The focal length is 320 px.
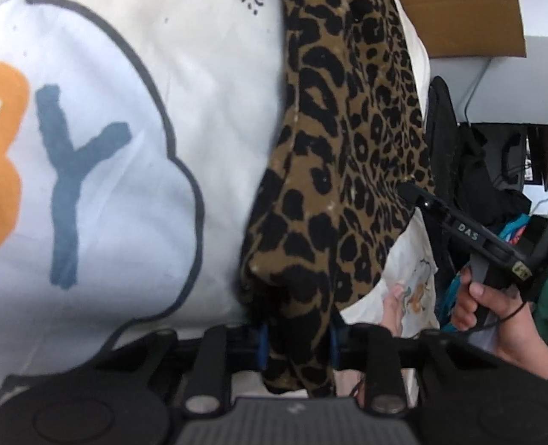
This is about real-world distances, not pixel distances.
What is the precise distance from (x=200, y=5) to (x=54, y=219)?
0.315 feet

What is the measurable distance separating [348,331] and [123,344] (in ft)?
0.241

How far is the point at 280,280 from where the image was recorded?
10.9cm

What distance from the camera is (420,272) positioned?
399 millimetres

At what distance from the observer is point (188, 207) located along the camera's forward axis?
0.334ft

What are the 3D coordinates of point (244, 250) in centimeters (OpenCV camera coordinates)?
(-1.1, 1.1, 12.1)

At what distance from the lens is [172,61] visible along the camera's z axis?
3.76 inches

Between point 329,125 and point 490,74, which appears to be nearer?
point 329,125

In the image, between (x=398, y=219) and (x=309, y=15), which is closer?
(x=309, y=15)

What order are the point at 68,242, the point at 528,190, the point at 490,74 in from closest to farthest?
1. the point at 68,242
2. the point at 490,74
3. the point at 528,190

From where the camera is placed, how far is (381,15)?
0.202 m

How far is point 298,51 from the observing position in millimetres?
135

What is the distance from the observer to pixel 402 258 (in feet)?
1.023

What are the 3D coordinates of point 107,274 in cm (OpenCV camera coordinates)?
(-4.6, 1.4, 7.8)

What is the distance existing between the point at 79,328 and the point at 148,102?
7.0cm

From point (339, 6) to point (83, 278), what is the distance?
6.34 inches

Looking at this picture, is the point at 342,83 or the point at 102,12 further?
the point at 342,83

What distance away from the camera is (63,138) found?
0.068m

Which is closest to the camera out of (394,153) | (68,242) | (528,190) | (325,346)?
(68,242)

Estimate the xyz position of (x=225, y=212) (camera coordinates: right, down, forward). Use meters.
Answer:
(-0.018, -0.004, 0.116)

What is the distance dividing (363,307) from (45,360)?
0.223 metres

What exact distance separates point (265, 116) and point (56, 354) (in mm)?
122

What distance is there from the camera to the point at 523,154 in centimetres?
71.2
